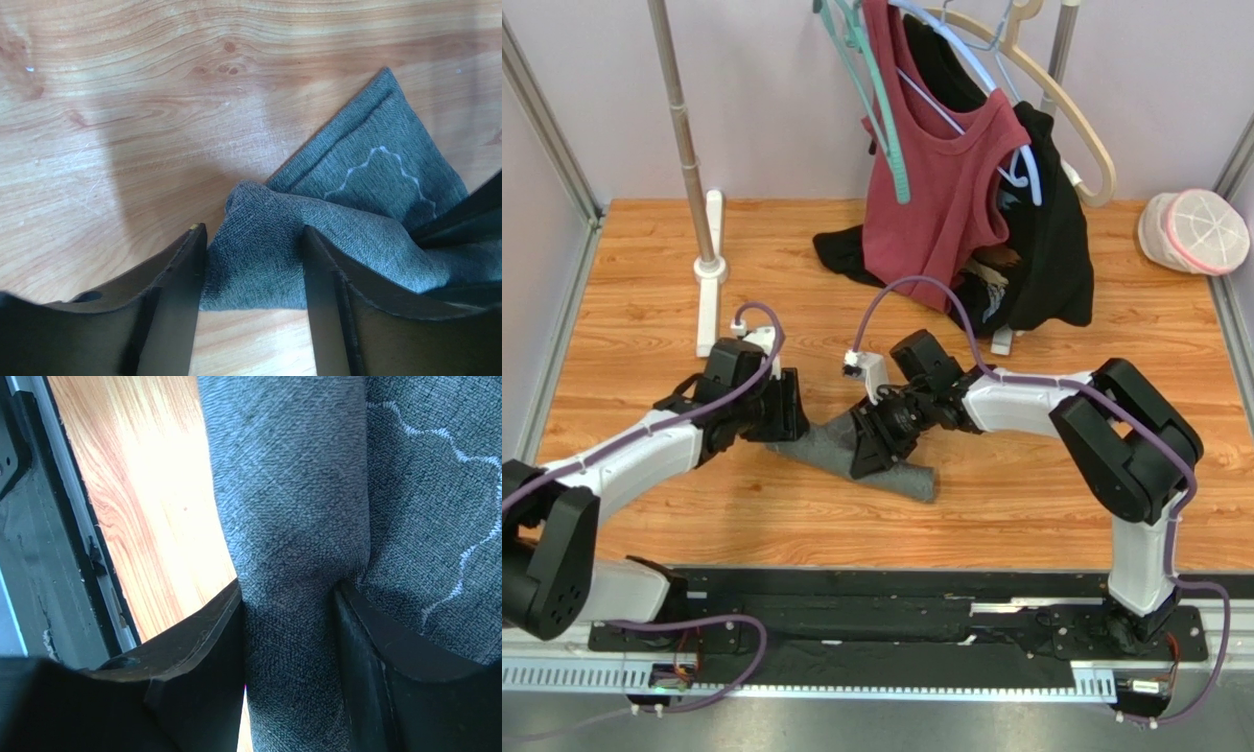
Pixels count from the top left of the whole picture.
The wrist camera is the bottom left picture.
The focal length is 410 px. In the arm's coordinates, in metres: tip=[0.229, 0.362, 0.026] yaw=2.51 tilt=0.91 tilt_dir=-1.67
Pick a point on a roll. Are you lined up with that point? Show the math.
Roll: at (287, 457)
Spot straight below the gripper: (313, 579)
Offset right in the picture ≈ 0.015 m (measured parallel to the ground, though from here the point appears left of the landing spot)
Offset up in the picture ≈ 0.044 m
Picture right, in the arm's axes = (cos(yaw), sin(yaw)) = (cos(2.51), sin(2.51)) = (-0.807, 0.590)
Picture up, in the arm's axes = (-sin(yaw), cos(yaw)) = (-0.590, -0.807)
Move = offset right × picture right + offset up × picture up = 0.015 × (-0.807, 0.590) + 0.044 × (-0.590, -0.807) = (-0.038, -0.027) m
Target = tip + move = (0.229, 0.362) + (-0.038, -0.027) = (0.191, 0.335) m
Distance to move = √((-0.038)² + (-0.027)²) = 0.047 m
Lined up (within 0.02 m)? 0.047 ≥ 0.02, so no
